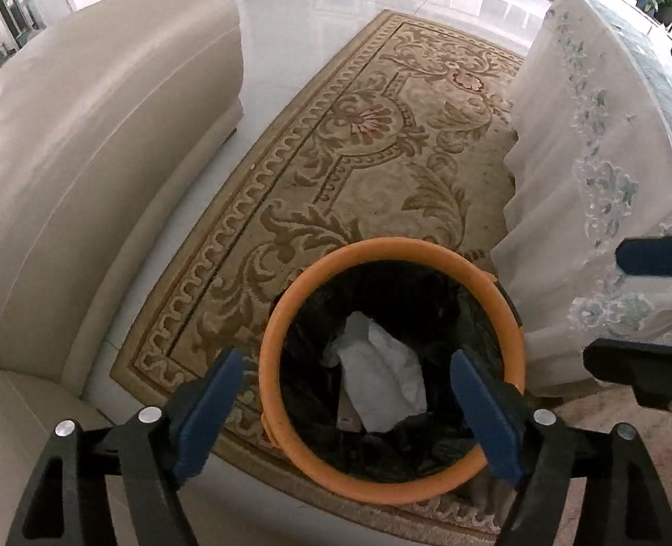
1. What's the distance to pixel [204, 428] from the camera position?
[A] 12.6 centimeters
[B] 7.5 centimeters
[B]
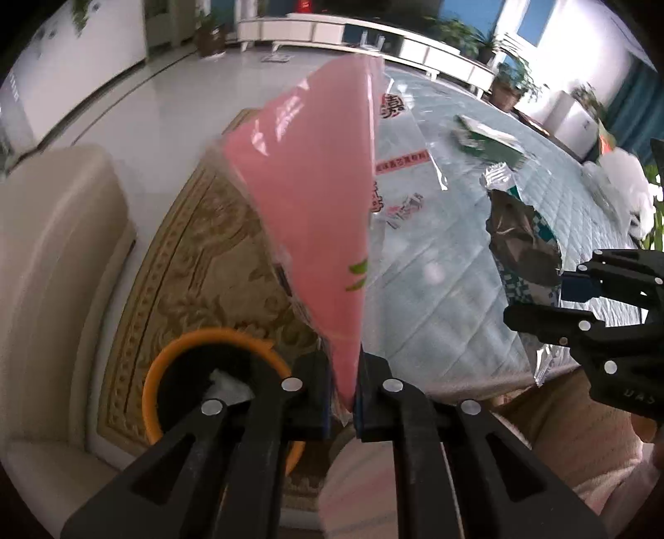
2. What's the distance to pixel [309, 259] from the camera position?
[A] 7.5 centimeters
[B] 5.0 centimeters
[A]
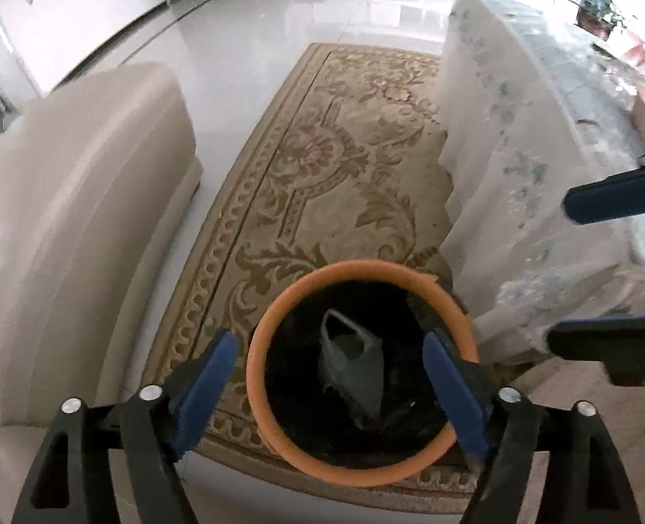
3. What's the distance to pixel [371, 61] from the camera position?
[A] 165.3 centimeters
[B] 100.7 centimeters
[B]
